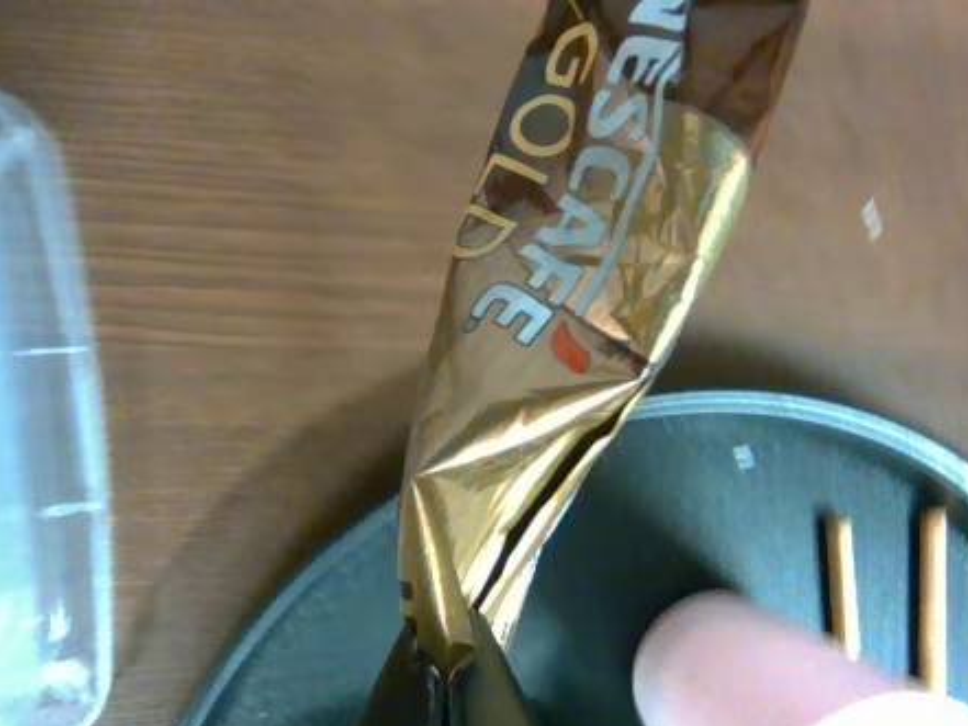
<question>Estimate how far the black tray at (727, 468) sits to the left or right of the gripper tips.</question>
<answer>92 mm right.</answer>
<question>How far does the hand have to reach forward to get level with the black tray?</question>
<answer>135 mm.</answer>
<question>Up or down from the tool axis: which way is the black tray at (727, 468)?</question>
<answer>Down.</answer>
